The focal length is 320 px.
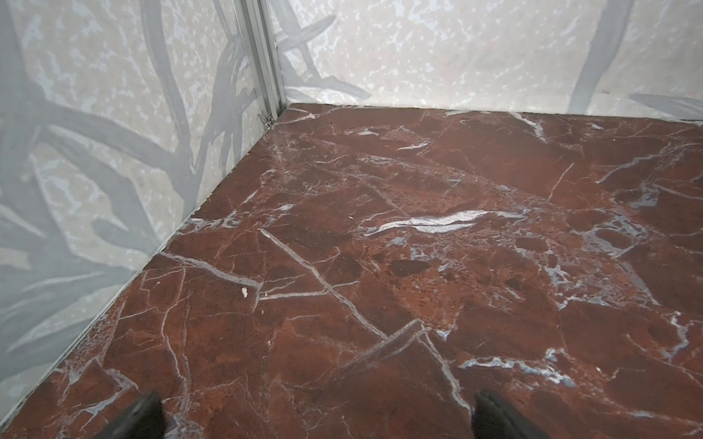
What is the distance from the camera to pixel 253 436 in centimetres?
16.4

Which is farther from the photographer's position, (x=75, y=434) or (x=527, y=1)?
(x=527, y=1)

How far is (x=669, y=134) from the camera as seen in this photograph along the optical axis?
1.078ft

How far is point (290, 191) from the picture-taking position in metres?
0.311

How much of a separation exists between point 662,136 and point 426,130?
20.7cm

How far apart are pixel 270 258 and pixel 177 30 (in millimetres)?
258

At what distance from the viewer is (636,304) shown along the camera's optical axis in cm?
20.9

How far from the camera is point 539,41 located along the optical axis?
1.225 feet

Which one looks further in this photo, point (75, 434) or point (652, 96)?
point (652, 96)

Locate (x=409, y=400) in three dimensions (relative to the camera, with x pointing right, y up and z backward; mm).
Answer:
(30, -92, -175)

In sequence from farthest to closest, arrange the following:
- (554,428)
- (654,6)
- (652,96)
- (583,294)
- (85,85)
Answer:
(652,96)
(654,6)
(85,85)
(583,294)
(554,428)

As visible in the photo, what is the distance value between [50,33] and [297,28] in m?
0.278

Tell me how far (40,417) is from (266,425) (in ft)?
0.467

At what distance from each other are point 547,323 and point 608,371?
1.29 inches

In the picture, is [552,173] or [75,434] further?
[552,173]

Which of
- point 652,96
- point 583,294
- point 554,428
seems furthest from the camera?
point 652,96

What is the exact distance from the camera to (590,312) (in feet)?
0.679

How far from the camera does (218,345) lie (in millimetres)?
201

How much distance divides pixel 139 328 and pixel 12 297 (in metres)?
0.106

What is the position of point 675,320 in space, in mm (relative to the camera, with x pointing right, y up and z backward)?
(183, -54, -202)

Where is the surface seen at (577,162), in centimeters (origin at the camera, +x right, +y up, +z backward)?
(19.9, 4.7, -30.9)

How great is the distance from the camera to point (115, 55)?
0.876 ft

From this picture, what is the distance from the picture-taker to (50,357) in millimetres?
241
